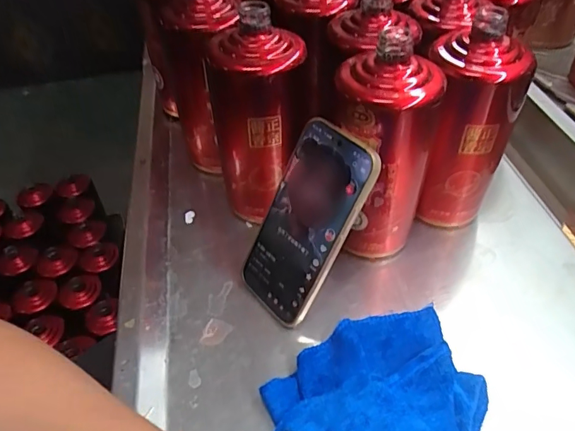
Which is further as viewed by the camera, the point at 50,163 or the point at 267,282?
the point at 50,163

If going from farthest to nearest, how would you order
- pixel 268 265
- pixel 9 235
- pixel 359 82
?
pixel 9 235
pixel 268 265
pixel 359 82

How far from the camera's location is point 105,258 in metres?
0.967

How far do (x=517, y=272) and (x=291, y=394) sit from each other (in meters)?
0.234

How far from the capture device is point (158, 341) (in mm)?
382

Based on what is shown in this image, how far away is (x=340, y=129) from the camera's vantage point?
0.352 meters

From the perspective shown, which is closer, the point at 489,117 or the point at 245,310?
the point at 489,117

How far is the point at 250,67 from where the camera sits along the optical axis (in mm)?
363

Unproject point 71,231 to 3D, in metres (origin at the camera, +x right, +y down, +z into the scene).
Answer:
(-0.462, 0.035, 1.029)

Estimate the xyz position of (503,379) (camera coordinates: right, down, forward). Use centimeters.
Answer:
(17.2, 13.0, 36.2)

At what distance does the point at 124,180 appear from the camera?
5.266 ft

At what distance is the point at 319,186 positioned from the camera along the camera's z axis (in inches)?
14.10

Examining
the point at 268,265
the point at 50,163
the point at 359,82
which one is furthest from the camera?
the point at 50,163

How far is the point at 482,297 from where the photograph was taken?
0.404 metres

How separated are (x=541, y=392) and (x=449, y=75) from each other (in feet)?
0.843

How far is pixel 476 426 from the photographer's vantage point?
31.8 cm

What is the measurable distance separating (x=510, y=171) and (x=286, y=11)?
11.02 inches

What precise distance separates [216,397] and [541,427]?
9.60 inches

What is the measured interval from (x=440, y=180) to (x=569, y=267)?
0.463 feet

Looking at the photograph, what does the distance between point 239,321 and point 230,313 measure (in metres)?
0.011

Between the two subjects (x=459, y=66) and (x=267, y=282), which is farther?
(x=267, y=282)

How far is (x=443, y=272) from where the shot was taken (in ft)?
1.393

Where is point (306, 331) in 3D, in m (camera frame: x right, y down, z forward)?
(0.016, 0.096, 0.387)
